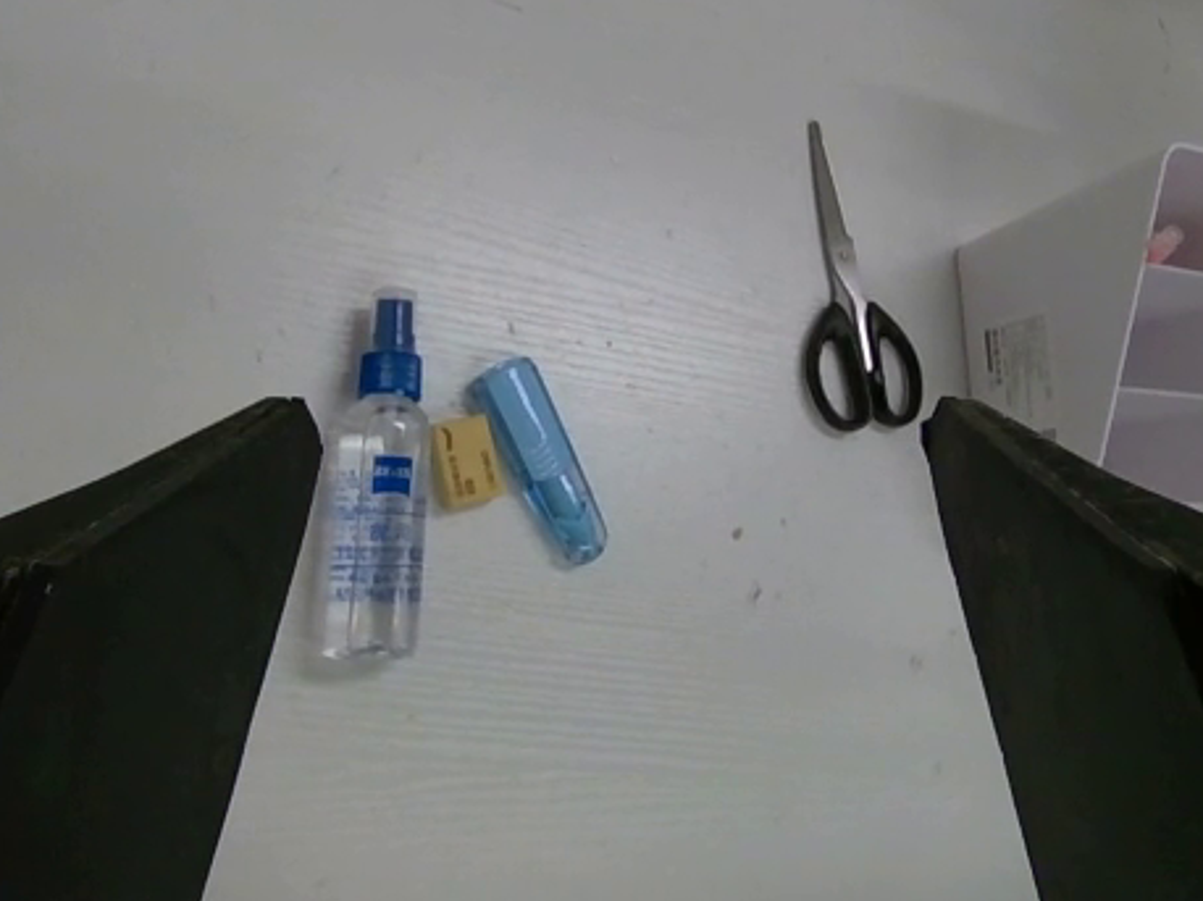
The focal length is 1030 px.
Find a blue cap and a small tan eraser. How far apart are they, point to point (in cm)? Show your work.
Blue cap: pixel (510, 395), depth ~ 39.7 cm
Small tan eraser: pixel (463, 450), depth ~ 38.6 cm
Difference in the image plane ~ 2.5 cm
Depth difference = 39.7 - 38.6 = 1.1 cm
Total distance = sqrt(difference in the image plane**2 + depth difference**2) = sqrt(2.5**2 + 1.1**2) = 2.7 cm
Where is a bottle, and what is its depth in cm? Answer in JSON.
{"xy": [371, 495], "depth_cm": 35.0}
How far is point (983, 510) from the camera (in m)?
0.128
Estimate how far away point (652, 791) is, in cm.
39.7
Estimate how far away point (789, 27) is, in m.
0.528
